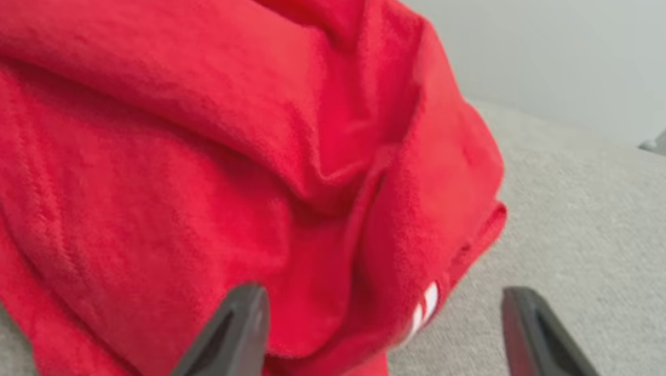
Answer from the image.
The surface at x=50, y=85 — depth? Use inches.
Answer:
7.4 inches
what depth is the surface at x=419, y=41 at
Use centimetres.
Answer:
19.3 centimetres
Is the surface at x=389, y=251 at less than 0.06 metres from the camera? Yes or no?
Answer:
no
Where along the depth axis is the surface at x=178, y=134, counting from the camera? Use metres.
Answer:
0.176 metres
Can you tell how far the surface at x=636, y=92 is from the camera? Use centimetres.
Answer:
100.2 centimetres
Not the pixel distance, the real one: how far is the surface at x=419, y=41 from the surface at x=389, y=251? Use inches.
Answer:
3.1 inches
